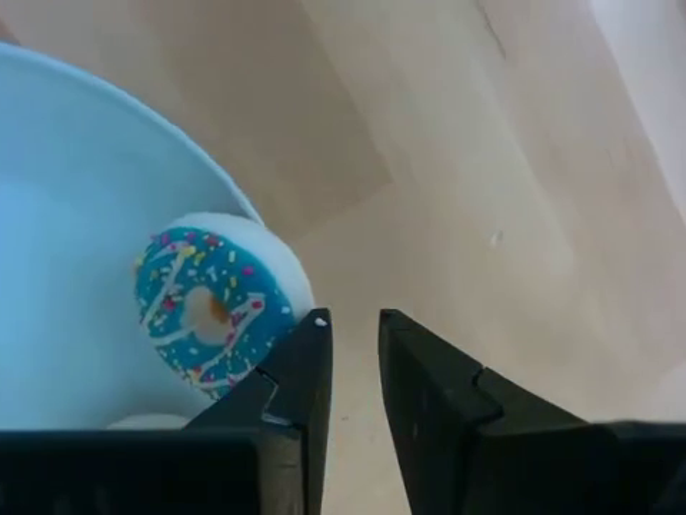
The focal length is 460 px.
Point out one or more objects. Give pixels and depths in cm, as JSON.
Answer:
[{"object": "blue donut", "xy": [210, 314], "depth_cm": 10.9}]

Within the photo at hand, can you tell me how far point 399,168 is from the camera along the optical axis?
0.495ft

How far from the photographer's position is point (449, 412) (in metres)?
0.065

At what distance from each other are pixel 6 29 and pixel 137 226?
0.213 ft

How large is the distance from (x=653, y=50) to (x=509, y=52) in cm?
5.6

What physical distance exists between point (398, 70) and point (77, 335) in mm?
125

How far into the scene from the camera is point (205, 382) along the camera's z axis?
0.367 feet

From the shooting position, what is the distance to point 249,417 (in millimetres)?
60

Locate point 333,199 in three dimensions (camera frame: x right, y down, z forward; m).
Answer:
(-0.003, -0.018, 0.147)

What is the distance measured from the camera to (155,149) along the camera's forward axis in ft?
0.396

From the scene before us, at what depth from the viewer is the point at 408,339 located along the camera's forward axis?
88 millimetres

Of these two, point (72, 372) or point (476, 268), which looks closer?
point (72, 372)

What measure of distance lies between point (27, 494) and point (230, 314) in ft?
0.238

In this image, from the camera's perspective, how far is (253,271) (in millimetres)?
105

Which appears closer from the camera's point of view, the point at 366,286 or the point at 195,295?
the point at 195,295

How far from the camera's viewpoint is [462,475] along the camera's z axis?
0.063 m

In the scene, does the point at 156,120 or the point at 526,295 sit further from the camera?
the point at 526,295

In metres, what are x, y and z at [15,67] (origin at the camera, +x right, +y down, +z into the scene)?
(-0.081, -0.047, 0.110)
